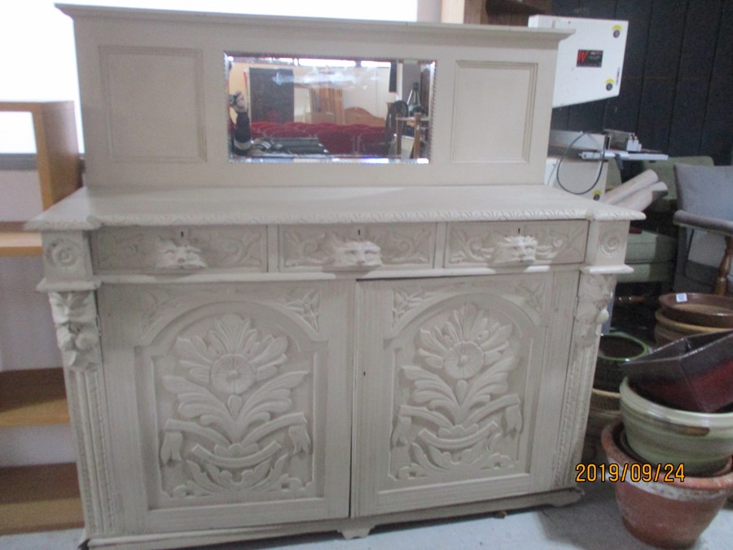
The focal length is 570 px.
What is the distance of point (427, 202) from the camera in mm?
1428

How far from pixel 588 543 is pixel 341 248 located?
1053 millimetres

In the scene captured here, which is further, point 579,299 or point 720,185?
point 720,185

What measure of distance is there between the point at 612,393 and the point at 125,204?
154 centimetres

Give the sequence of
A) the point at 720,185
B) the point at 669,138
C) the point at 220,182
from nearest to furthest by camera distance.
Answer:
the point at 220,182, the point at 720,185, the point at 669,138

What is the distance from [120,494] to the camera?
4.58ft

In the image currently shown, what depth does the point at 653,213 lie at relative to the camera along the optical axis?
3146mm

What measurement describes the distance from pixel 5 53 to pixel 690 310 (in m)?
2.44

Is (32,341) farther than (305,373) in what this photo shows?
Yes

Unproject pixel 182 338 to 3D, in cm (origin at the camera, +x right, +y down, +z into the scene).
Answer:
(-43, 15, 133)

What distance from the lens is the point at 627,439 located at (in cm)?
158

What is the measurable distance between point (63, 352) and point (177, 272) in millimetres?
304

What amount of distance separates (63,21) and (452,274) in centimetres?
142

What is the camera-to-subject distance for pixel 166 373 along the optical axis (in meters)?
1.35

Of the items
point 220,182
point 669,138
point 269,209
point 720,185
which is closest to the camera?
point 269,209

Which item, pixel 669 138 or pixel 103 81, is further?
pixel 669 138

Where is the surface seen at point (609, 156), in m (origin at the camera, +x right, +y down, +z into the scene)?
(0.89, -0.43, 2.08)

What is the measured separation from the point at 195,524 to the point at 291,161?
990 millimetres

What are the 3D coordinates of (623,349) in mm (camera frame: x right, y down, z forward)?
(917, 264, 2029)

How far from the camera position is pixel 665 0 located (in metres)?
3.34

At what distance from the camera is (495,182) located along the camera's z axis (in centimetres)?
174

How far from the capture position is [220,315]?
1.33 meters

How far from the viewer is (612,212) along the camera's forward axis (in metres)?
1.40
